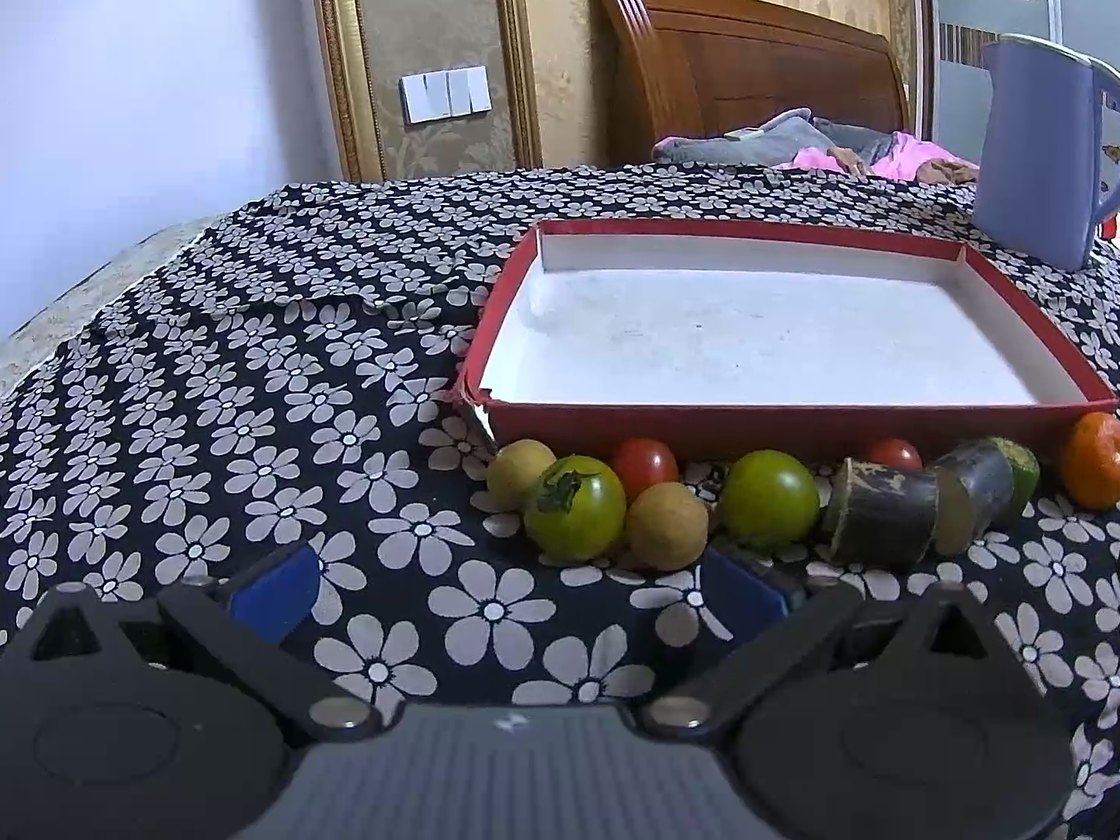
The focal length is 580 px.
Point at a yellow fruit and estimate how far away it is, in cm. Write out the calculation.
Position in the image: (668, 522)
Endpoints: (637, 558), (697, 498)
Apparent span = sqrt((697 - 637)^2 + (558 - 498)^2) = 85 px
Actual span: about 2.6 cm
Distance = focal length * actual span / apparent span = 580 * 2.6 / 85 = 17.7 cm
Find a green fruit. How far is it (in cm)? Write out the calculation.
Position in the image: (573, 511)
Endpoints: (539, 546), (613, 472)
Apparent span = sqrt((613 - 539)^2 + (546 - 472)^2) = 105 px
Actual span: about 3.3 cm
Distance = focal length * actual span / apparent span = 580 * 3.3 / 105 = 18.2 cm
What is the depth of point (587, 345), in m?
0.298
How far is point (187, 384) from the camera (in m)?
0.314
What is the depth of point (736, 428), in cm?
20.2
